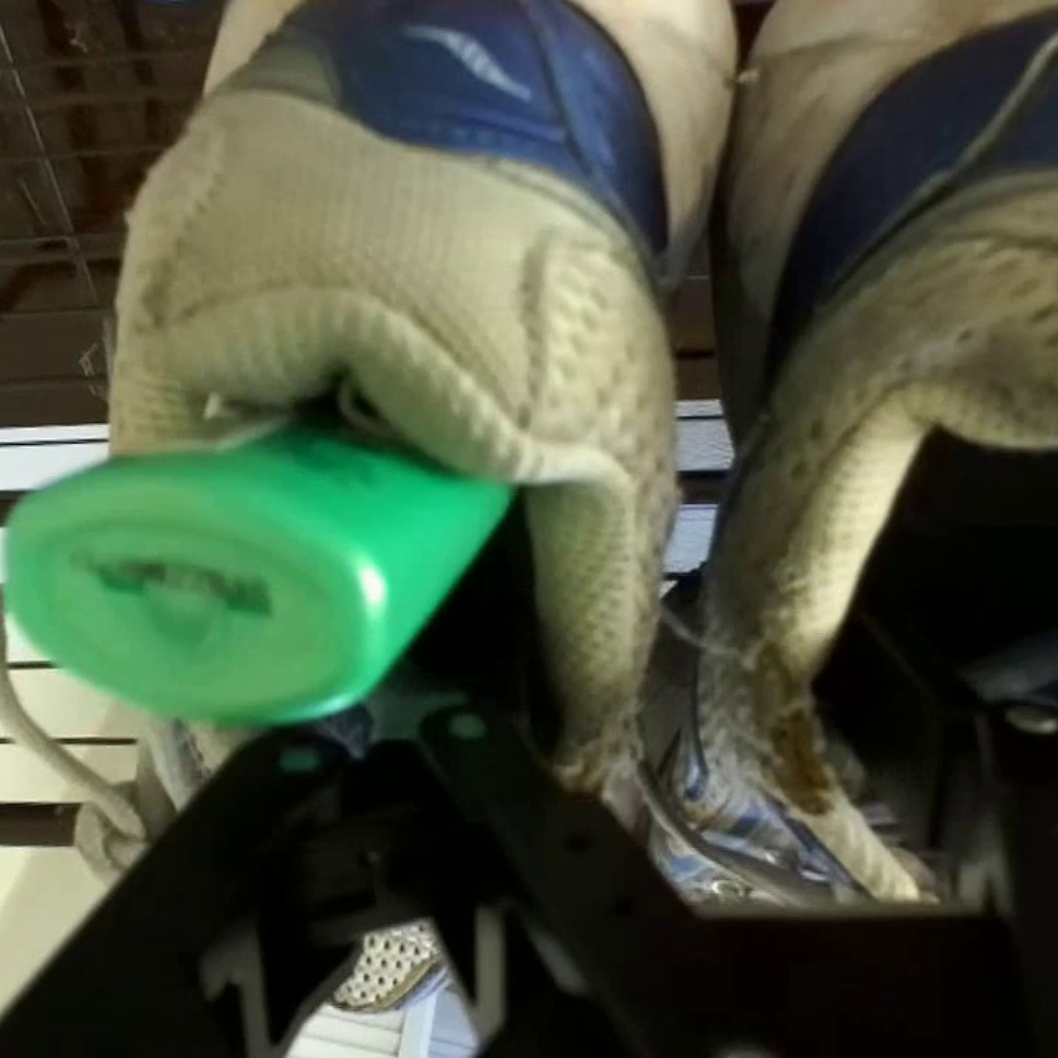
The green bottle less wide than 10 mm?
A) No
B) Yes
A
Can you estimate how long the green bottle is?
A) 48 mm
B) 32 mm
A
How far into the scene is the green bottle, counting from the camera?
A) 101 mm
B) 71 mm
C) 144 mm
A
